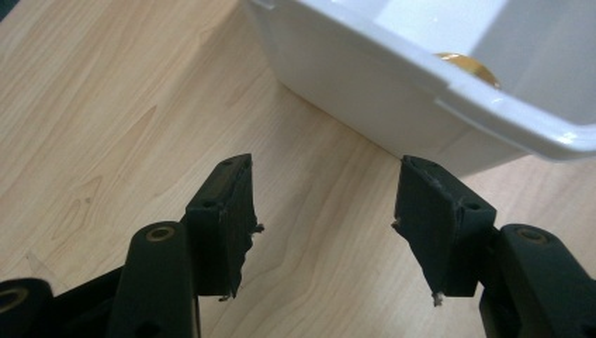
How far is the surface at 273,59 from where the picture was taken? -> 19.3 centimeters.
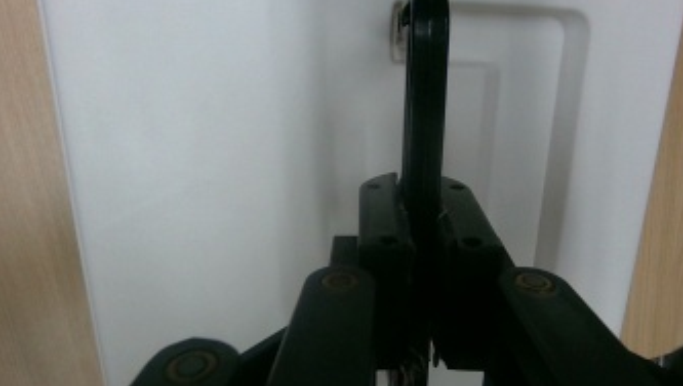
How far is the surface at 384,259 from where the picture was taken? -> 7.9 centimeters.
